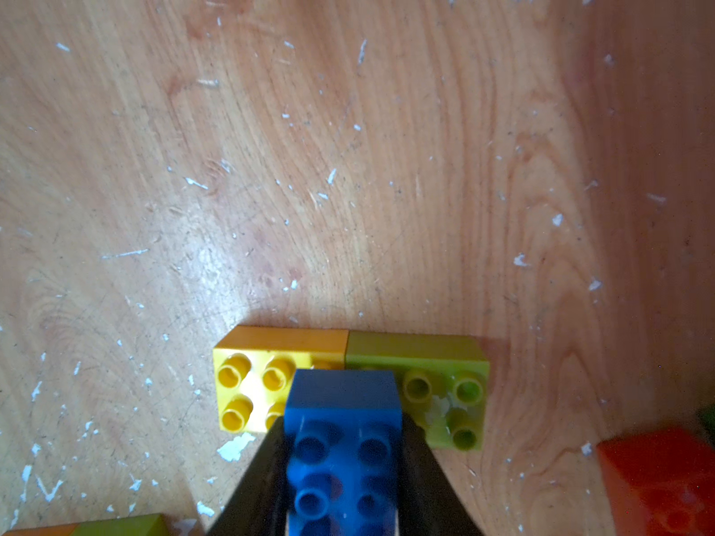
<question>Which way in the image should the blue brick at pixel <342, 410> be dragged so it ends up nearer the red lego brick at pixel <673, 486>, right or left?</question>
<answer>Right.</answer>
<question>Knock the blue brick at pixel <342, 410> into the red lego brick at pixel <673, 486>: which way does the red lego brick at pixel <673, 486> go on camera, left or right?</question>
<answer>Right.</answer>
<question>Which way would a fan aimed from the yellow brick at pixel <259, 356> at the green brick at pixel <440, 365> push the air, right or left as seen by the camera?</question>
<answer>Right.</answer>
